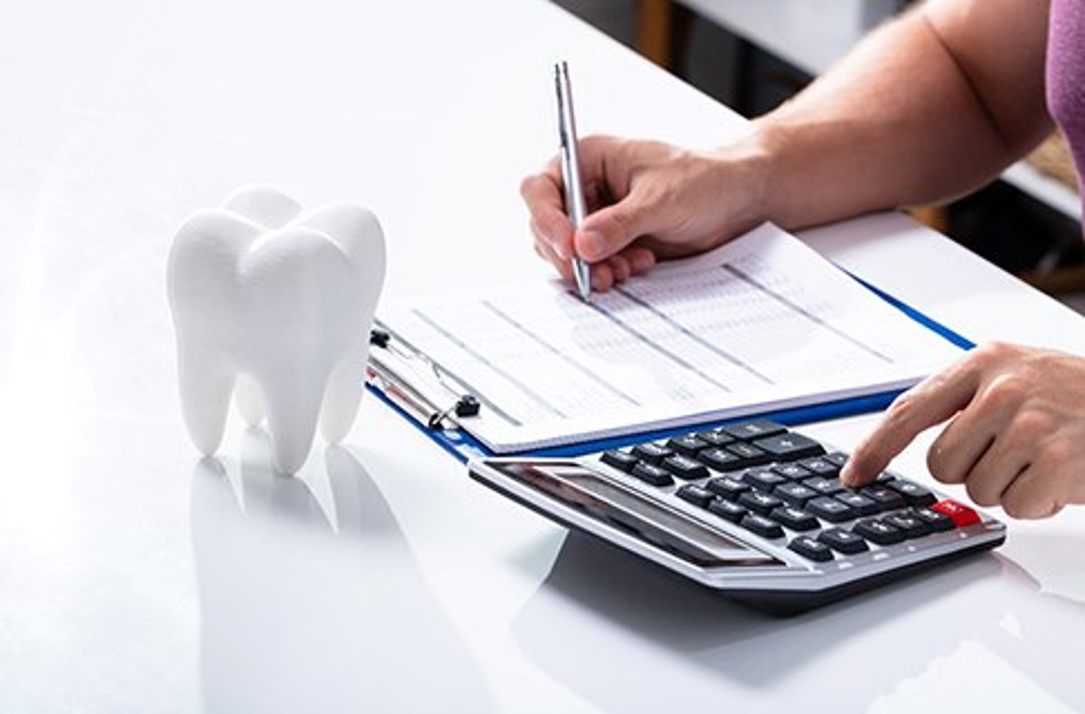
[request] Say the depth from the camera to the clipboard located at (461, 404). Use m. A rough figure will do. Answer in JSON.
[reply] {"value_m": 1.50}
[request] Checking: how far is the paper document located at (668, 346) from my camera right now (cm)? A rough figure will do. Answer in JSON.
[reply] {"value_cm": 159}
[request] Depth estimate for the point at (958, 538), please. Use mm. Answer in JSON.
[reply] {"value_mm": 1404}
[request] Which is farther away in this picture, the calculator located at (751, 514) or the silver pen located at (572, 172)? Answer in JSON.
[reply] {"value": "silver pen"}
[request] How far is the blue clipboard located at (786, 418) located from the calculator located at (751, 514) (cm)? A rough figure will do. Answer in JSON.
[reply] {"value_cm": 16}
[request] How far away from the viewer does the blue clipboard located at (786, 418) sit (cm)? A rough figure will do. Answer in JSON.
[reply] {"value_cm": 153}
